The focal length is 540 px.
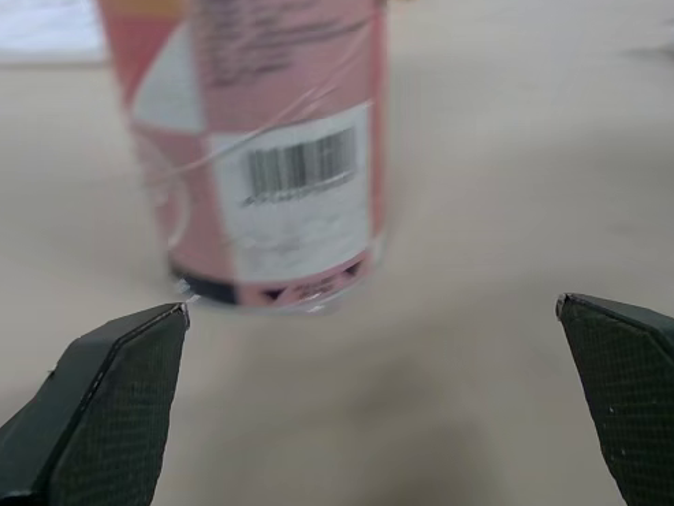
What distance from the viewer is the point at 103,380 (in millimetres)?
68

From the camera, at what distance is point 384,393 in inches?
4.95

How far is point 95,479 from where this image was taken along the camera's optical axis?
0.063 metres

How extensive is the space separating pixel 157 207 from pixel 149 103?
2.9 centimetres

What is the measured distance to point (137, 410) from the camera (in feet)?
0.250

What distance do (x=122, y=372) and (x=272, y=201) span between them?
0.067m

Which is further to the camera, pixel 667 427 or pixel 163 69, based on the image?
pixel 163 69

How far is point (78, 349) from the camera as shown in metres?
0.074

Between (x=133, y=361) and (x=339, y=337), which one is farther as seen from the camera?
(x=339, y=337)

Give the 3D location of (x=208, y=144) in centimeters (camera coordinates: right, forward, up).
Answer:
(-2.8, 11.9, 2.4)

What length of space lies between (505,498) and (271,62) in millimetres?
99

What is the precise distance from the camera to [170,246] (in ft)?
0.462

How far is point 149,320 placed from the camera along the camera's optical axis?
8.6cm

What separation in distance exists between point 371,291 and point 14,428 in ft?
0.358

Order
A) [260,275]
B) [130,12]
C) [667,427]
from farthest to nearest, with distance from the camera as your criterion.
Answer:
[260,275], [130,12], [667,427]

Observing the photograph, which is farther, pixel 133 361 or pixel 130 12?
pixel 130 12

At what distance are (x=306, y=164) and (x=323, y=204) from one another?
12mm

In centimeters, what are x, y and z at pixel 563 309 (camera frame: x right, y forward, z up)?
(4.2, 9.8, -1.1)

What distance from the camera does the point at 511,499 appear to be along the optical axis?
10.0 centimetres

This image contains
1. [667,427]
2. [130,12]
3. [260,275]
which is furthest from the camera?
[260,275]

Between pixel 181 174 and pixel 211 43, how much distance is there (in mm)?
30

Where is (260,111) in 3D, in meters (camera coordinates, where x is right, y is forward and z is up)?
(-0.017, 0.118, 0.031)

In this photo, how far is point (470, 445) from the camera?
111 mm
